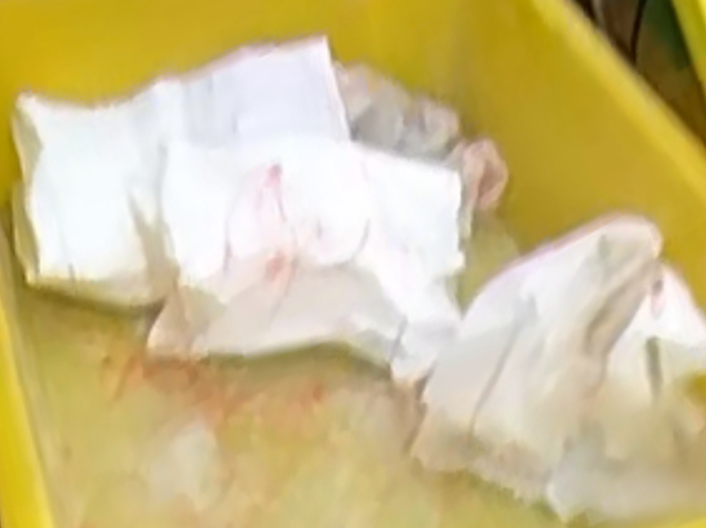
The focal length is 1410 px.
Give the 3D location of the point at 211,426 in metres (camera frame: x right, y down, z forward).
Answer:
(-0.036, 0.042, 0.360)

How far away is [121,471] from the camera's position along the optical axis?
34.5 cm

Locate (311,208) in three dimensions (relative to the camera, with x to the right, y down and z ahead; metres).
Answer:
(-0.011, -0.014, 0.378)

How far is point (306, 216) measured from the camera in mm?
374

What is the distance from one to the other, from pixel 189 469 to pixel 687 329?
123mm

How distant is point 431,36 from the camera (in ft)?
1.451

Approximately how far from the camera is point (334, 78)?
0.427m

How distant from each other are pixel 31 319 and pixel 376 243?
0.102 meters

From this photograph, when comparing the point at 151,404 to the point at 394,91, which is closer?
the point at 151,404

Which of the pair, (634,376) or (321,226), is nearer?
(634,376)

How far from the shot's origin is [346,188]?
0.391 m

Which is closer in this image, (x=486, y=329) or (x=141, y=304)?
(x=486, y=329)

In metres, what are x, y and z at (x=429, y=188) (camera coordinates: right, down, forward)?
(0.021, -0.021, 0.405)

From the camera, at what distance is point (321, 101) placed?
0.418 meters

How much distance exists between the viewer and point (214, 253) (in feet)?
1.178

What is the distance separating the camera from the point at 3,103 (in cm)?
41.0

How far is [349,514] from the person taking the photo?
0.342 metres

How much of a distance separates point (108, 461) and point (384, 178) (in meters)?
0.115

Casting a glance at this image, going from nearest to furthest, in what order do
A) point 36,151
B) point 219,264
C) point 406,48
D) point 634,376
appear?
point 634,376 < point 219,264 < point 36,151 < point 406,48

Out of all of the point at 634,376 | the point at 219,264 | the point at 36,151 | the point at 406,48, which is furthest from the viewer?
the point at 406,48

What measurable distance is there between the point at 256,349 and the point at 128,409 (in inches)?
1.46

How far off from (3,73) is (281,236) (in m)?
0.103
